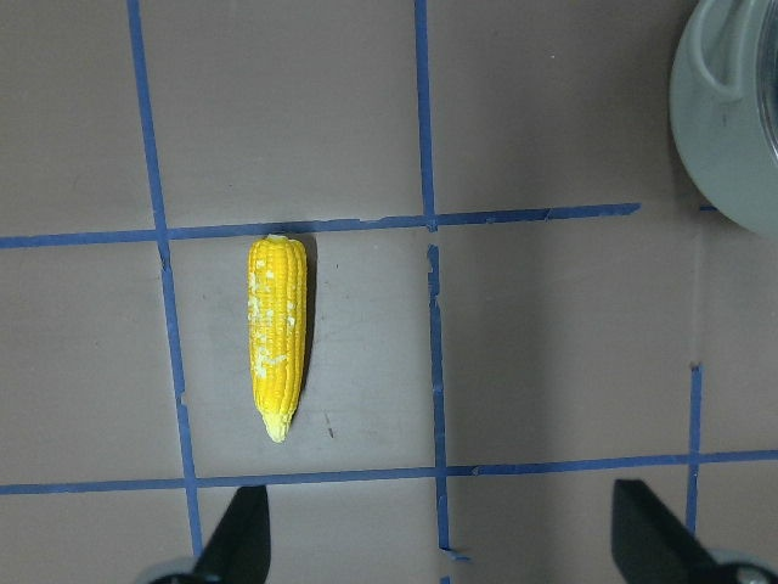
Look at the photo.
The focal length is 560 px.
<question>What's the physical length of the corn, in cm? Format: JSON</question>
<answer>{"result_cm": 18.1}</answer>
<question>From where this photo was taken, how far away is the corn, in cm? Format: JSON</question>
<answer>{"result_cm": 45.8}</answer>
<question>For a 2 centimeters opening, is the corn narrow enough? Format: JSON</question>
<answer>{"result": false}</answer>
